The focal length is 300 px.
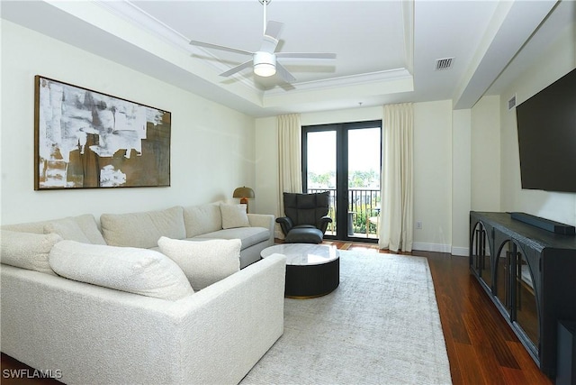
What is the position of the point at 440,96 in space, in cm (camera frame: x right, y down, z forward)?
(243, -152, 473)

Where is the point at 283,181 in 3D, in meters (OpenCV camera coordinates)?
(-0.10, -0.22, 5.98)

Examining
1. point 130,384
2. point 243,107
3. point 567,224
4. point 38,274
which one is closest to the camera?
point 130,384

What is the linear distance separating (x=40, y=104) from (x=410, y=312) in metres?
3.83

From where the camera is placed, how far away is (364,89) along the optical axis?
4.68 meters

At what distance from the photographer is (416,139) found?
5098 millimetres

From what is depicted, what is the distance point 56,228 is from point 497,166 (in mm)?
5607

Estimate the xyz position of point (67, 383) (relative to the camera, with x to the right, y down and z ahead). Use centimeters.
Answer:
(-123, 106, 166)

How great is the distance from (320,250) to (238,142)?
3019 millimetres

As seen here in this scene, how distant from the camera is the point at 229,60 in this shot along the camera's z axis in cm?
397

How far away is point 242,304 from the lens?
5.55 ft

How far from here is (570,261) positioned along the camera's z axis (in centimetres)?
181

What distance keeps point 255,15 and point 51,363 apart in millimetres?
3142

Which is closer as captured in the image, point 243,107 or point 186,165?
point 186,165

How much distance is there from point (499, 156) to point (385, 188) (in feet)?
5.68

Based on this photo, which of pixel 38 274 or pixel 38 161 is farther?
pixel 38 161

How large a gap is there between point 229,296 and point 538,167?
318 cm

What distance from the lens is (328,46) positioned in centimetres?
357

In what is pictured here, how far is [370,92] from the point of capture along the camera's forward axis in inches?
183

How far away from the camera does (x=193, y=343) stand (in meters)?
1.32

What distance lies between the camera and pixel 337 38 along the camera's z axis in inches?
133

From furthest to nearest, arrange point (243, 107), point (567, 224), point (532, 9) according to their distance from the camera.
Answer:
point (243, 107)
point (567, 224)
point (532, 9)

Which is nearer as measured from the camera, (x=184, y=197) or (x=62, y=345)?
(x=62, y=345)
